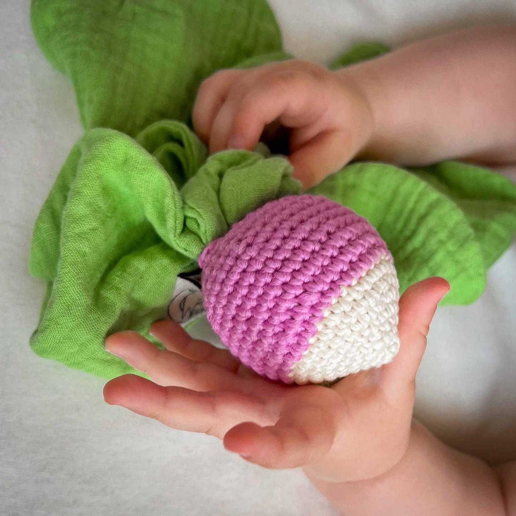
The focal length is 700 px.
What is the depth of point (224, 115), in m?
0.265
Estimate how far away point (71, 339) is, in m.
0.219
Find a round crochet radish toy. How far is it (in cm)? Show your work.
Pixel: (302, 291)
Edges: (205, 249), (397, 332)
Size in pixels = √((397 - 205)² + (332 - 249)²) = 209 px
True size ≈ 6.2 cm
Depth = focal length × true size / size in pixels = 700 × 6.2 / 209 = 20.8 cm
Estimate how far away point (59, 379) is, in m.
0.257
